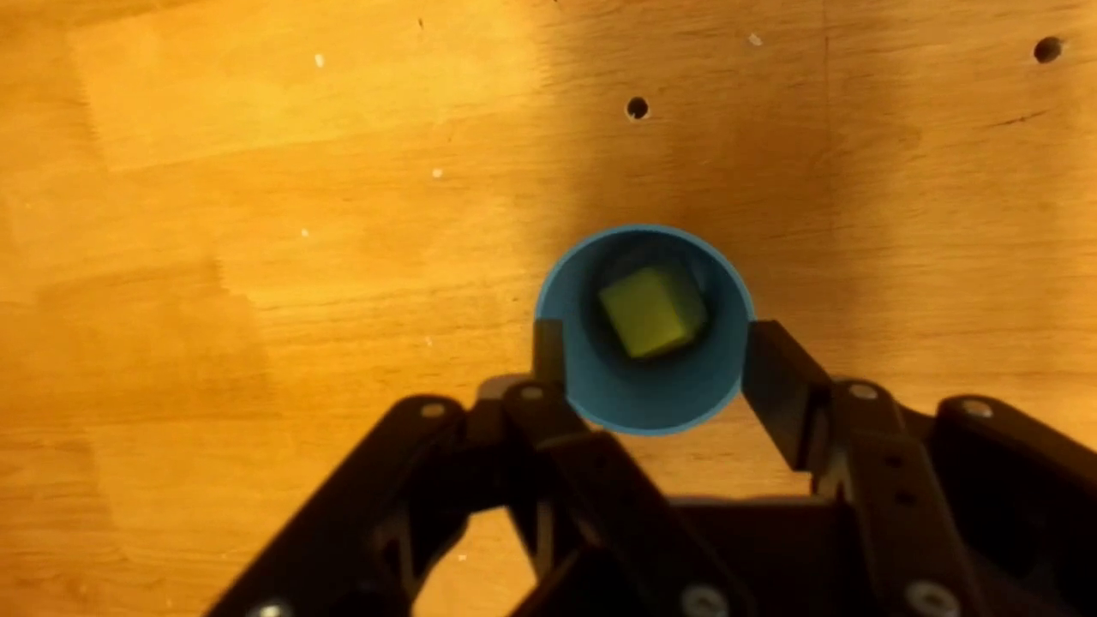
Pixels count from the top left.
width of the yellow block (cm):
4.1
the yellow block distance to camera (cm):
28.0
